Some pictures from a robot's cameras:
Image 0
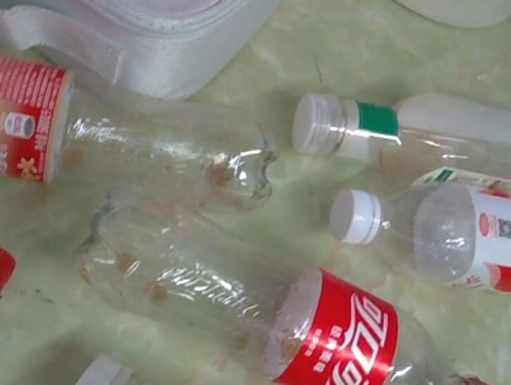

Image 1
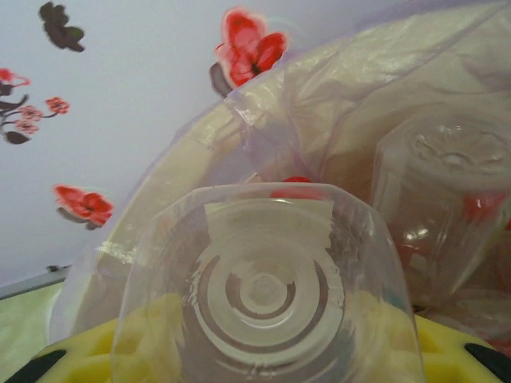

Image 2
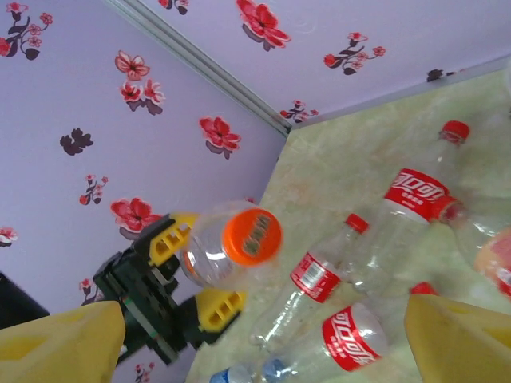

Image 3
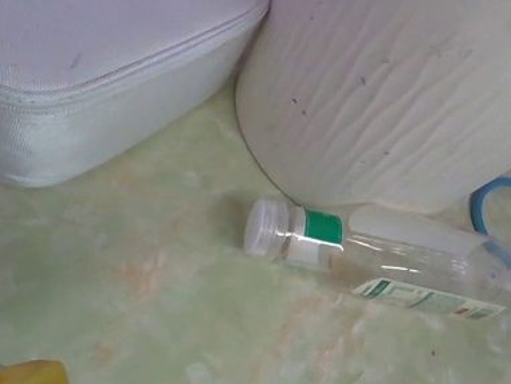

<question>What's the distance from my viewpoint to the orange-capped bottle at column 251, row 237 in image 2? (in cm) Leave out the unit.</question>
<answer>16.2</answer>
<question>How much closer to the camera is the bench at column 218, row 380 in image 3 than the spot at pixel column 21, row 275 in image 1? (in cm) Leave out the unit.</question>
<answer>29.0</answer>
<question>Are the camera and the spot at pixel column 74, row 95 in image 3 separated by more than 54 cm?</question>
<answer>No.</answer>
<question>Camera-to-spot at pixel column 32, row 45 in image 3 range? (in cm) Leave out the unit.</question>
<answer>28.6</answer>
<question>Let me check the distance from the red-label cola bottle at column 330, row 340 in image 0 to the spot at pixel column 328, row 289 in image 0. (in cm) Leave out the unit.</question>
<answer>2.5</answer>
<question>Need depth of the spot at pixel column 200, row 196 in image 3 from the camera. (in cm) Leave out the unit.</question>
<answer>38.7</answer>
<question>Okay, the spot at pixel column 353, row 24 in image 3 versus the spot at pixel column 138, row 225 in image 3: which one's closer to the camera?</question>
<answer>spot at pixel column 353, row 24 in image 3</answer>
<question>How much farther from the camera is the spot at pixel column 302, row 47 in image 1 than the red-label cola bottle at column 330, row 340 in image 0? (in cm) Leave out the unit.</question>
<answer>4.7</answer>
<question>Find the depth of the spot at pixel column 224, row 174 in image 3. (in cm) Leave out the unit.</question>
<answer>40.6</answer>
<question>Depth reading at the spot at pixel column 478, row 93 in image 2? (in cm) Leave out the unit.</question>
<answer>42.4</answer>
